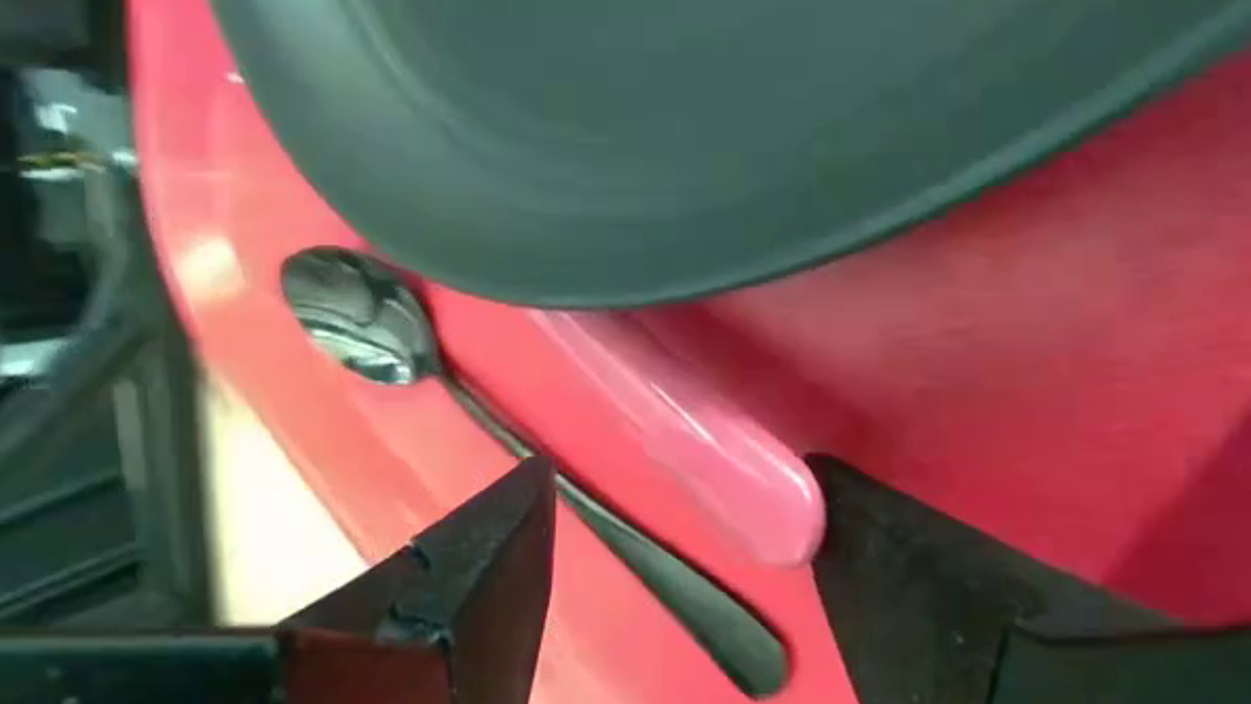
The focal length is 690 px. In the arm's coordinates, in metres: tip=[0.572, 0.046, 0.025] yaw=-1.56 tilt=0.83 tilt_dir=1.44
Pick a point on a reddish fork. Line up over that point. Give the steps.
Reddish fork: pixel (675, 440)
Spot straight below the gripper: (691, 480)
Gap right in the image: about -0.003 m
Gap up in the image: about 0.005 m
Image right, in the arm's axes = (cos(yaw), sin(yaw)) = (cos(-1.56), sin(-1.56)) = (0.011, -1.000)
Image up, in the arm's axes = (-sin(yaw), cos(yaw)) = (1.000, 0.011)
Move = gap right * image right + gap up * image up = -0.003 * (0.011, -1.000) + 0.005 * (1.000, 0.011) = (0.005, 0.003) m
Target = tip + move = (0.572, 0.046) + (0.005, 0.003) = (0.577, 0.049) m
Length of the move = sqrt(0.005^2 + 0.003^2) = 0.006 m
Lined up already (within 0.02 m)? 0.006 < 0.02, so yes
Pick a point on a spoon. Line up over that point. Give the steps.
Spoon: pixel (364, 324)
Spot straight below the gripper: (691, 480)
Gap right in the image: about -0.113 m
Gap up in the image: about 0.009 m
Image right, in the arm's axes = (cos(yaw), sin(yaw)) = (cos(-1.56), sin(-1.56)) = (0.011, -1.000)
Image up, in the arm's axes = (-sin(yaw), cos(yaw)) = (1.000, 0.011)
Move = gap right * image right + gap up * image up = -0.113 * (0.011, -1.000) + 0.009 * (1.000, 0.011) = (0.008, 0.113) m
Target = tip + move = (0.572, 0.046) + (0.008, 0.113) = (0.580, 0.159) m
Length of the move = sqrt(0.008^2 + 0.113^2) = 0.113 m
Lined up already (within 0.02 m)? 0.113 >= 0.02, so no
